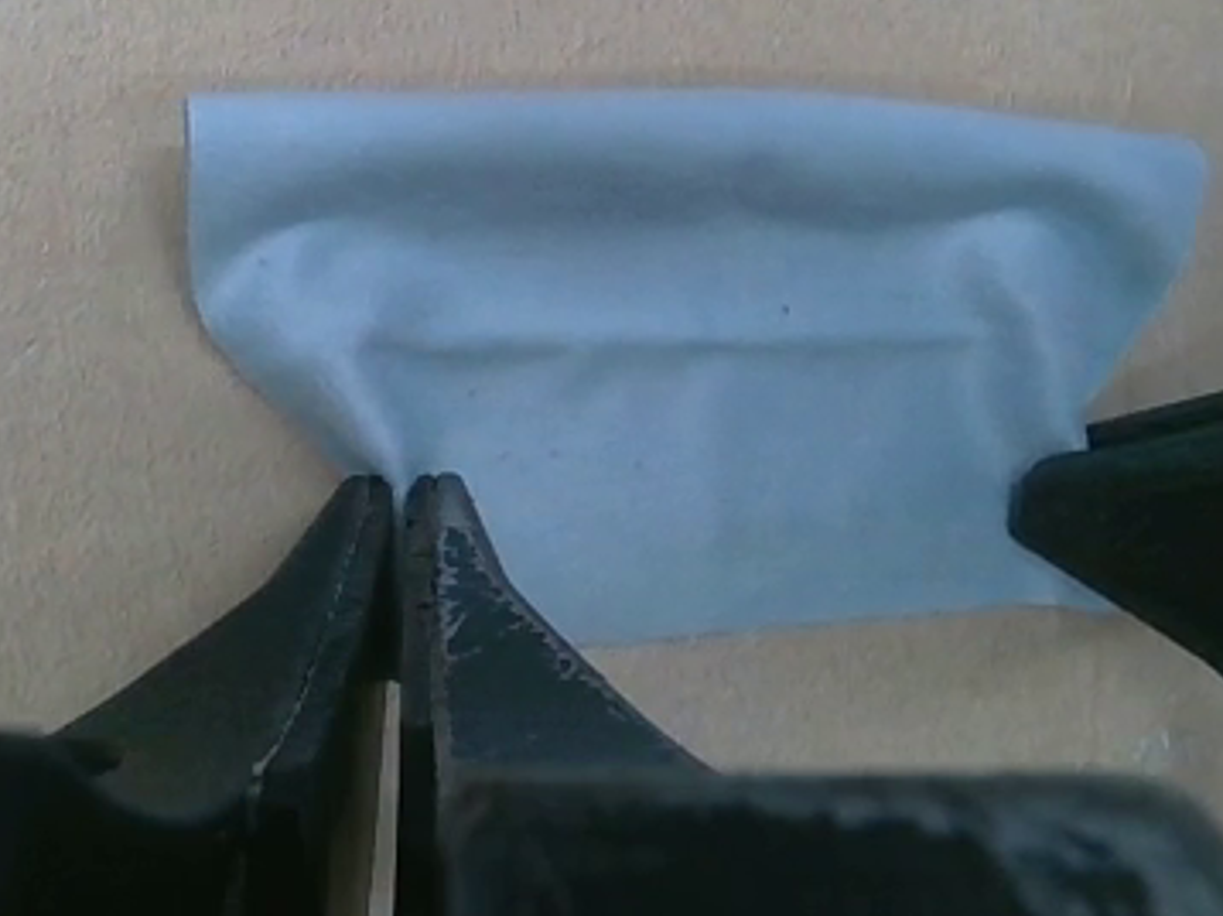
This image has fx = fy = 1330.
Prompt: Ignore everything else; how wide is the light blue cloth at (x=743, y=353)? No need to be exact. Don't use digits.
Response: seven centimetres

